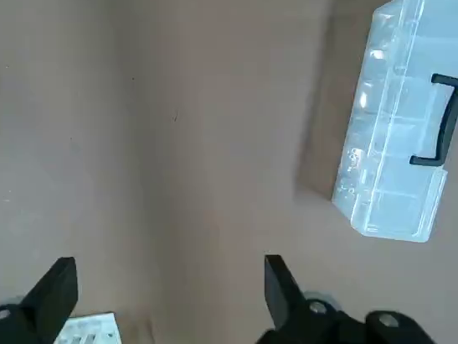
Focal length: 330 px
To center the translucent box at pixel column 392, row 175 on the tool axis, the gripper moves 30.4 centimetres to the right and 2.9 centimetres down.
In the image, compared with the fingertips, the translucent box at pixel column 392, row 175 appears higher.
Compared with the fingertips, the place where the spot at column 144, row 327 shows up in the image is lower.
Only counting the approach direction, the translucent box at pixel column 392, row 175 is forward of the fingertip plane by 31.9 centimetres.
